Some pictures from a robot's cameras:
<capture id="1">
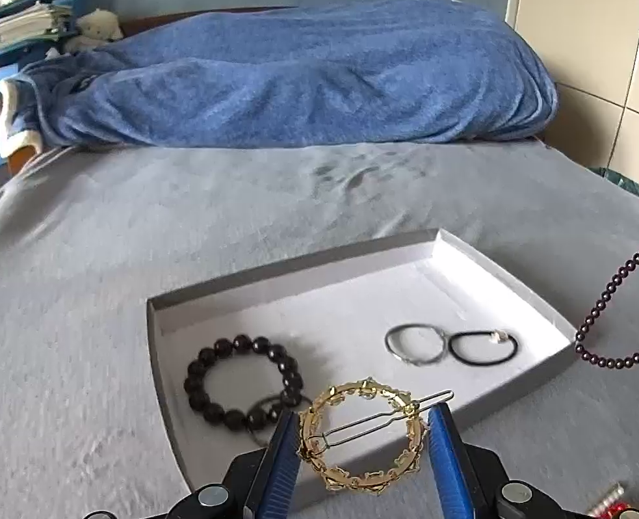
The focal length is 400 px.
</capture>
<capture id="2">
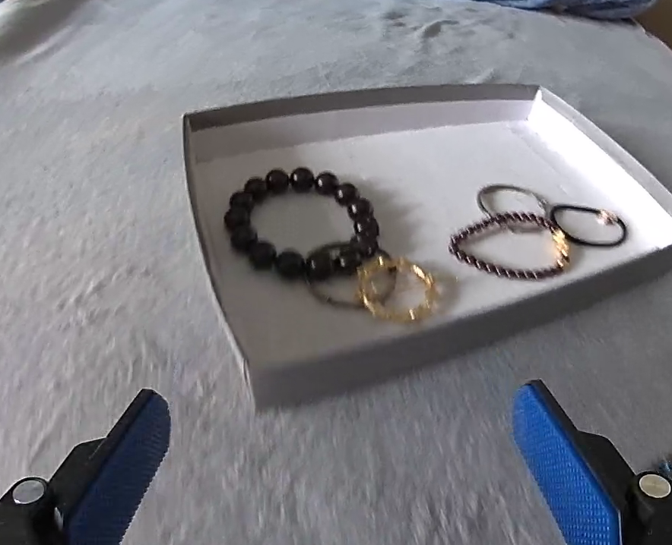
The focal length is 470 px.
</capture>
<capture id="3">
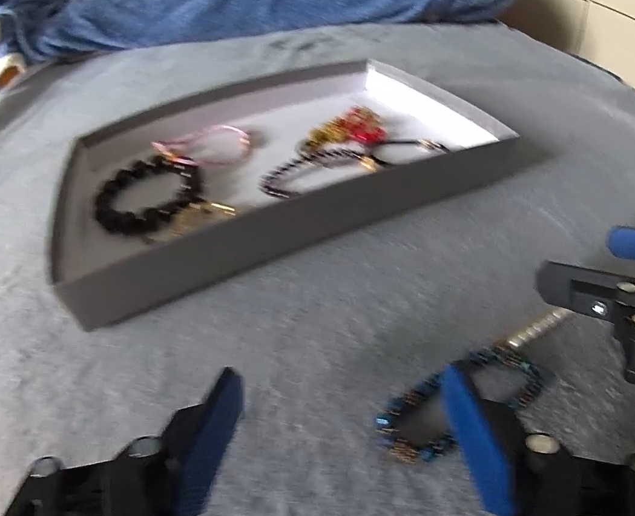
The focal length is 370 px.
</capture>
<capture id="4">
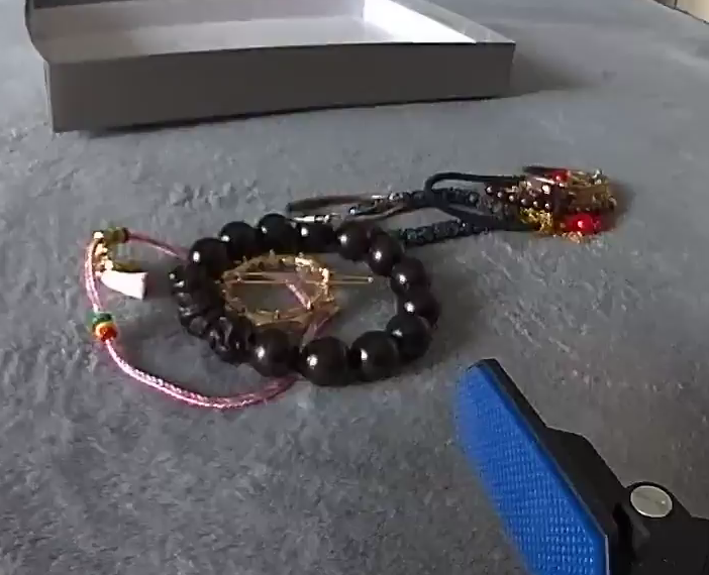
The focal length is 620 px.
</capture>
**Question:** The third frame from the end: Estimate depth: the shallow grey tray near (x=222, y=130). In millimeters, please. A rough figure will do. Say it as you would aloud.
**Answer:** two hundred eighty-two millimetres

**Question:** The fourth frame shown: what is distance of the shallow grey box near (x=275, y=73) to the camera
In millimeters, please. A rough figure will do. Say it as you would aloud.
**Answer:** two hundred ninety-nine millimetres

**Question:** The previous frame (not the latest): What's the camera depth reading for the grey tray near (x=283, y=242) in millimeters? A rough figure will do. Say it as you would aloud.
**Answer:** one hundred eighty-three millimetres

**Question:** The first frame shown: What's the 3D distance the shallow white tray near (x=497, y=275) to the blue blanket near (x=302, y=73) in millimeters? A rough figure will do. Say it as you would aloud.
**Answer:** six hundred ninety-three millimetres

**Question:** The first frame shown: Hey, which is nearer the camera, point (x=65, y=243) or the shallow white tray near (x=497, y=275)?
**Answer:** the shallow white tray near (x=497, y=275)

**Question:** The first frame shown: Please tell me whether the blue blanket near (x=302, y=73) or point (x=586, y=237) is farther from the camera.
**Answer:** the blue blanket near (x=302, y=73)

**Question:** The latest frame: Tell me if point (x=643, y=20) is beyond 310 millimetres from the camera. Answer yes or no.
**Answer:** yes

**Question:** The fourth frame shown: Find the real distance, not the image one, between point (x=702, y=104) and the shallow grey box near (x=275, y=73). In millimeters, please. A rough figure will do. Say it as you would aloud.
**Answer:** three hundred ninety-six millimetres

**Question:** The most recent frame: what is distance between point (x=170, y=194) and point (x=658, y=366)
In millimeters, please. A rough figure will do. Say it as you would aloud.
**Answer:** two hundred millimetres

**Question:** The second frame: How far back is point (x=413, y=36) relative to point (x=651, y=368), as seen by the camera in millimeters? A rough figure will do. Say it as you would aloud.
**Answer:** two hundred ninety millimetres

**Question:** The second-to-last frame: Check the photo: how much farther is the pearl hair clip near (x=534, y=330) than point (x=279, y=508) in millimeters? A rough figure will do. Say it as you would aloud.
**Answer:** forty-five millimetres

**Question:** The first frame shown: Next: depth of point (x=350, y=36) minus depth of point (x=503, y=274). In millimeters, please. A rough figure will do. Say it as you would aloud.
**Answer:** six hundred twenty-two millimetres

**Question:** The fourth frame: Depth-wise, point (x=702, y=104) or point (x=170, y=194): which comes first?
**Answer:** point (x=170, y=194)

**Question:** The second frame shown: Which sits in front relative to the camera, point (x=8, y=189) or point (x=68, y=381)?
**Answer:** point (x=68, y=381)

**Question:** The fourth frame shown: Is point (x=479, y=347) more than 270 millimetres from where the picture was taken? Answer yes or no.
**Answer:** no

